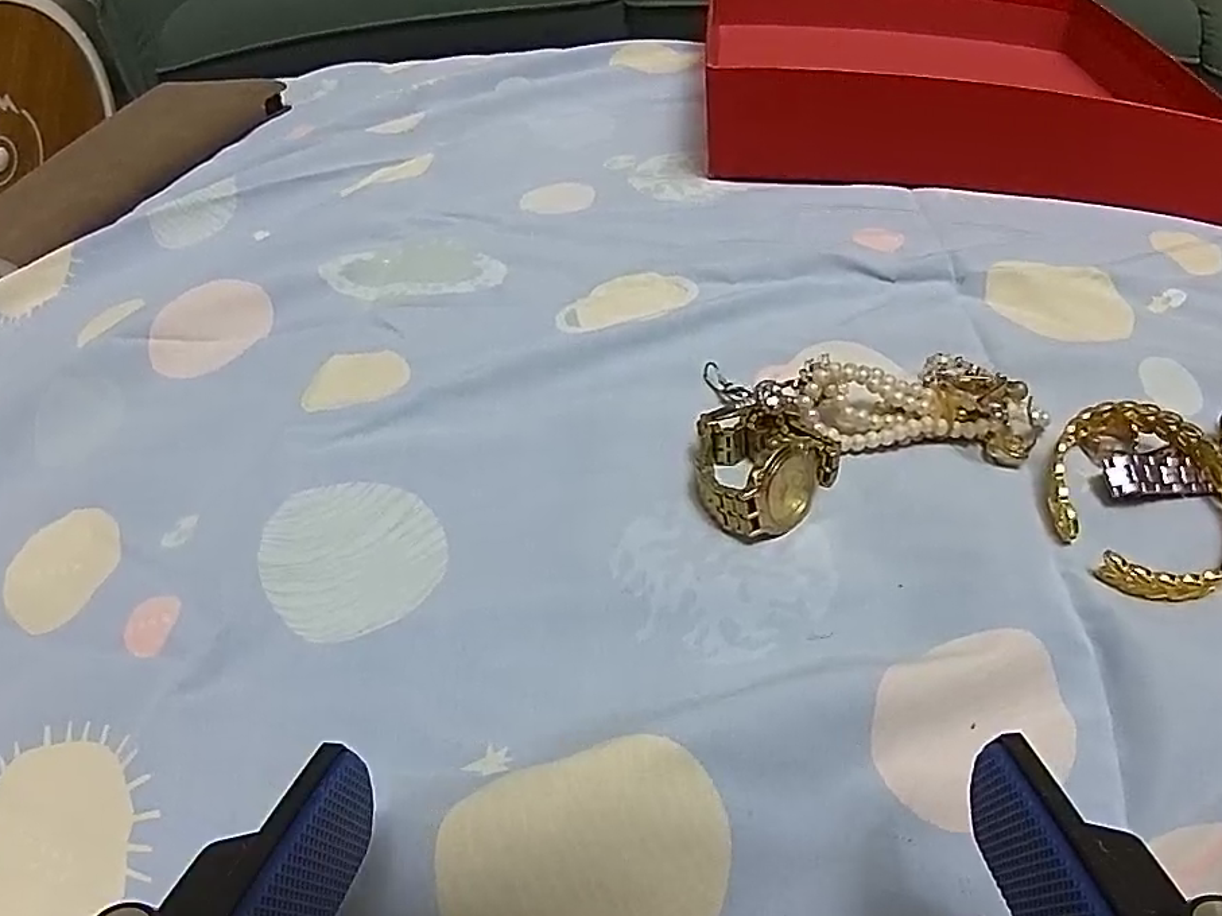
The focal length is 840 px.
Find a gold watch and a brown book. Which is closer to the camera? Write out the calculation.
Gold watch: pixel (792, 461), depth ≈ 19.3 cm
Brown book: pixel (171, 127), depth ≈ 39.7 cm
Compare the depths: 19.3 < 39.7
Closer to the camera: gold watch
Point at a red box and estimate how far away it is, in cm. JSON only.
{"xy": [845, 72], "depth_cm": 27.2}
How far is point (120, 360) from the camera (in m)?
0.259
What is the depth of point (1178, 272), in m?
0.269
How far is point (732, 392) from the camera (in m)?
0.224
